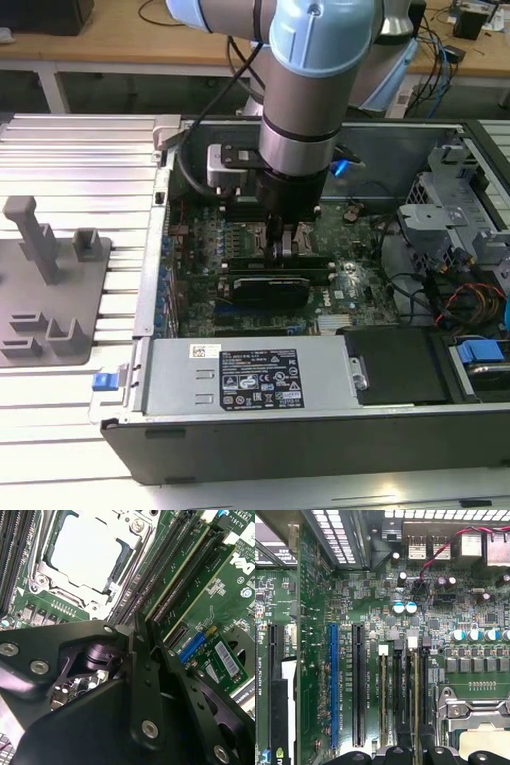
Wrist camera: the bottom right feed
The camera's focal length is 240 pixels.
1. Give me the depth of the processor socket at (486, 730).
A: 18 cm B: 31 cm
A
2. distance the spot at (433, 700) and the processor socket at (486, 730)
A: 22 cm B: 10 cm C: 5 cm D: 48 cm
C
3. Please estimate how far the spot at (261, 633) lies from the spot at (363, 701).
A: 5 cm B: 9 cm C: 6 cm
B
